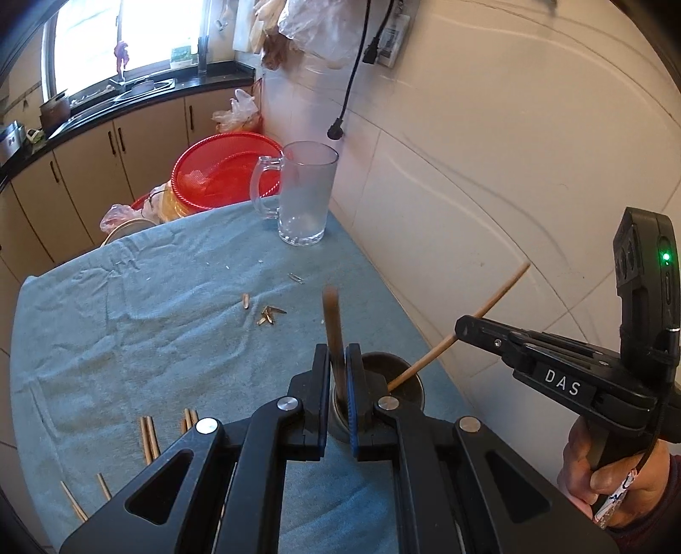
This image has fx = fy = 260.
Between the surface at (532, 163) and the surface at (375, 84), the distance is 33.9 cm.
From the lens, the surface at (532, 163) is about 23.5 cm away.
Of the two, the surface at (557, 292) and the surface at (368, 157), the one nearest the camera is the surface at (557, 292).
The camera depth at the surface at (236, 121) is 87.0 cm.
As far as I can tell, the surface at (462, 313) is 42.8 cm from the camera.
The surface at (368, 157) lies at a distance from the surface at (252, 243) of about 30.5 cm.
Along the camera's viewing axis, the surface at (252, 243) is 40.5 cm out.
